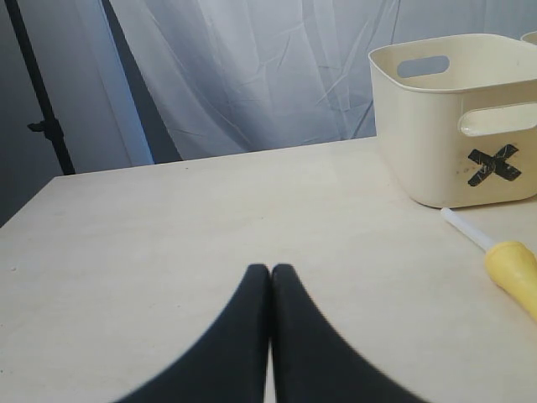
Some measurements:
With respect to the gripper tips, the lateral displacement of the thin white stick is 19.8 centimetres to the right.
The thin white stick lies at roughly 45.2 centimetres from the camera.
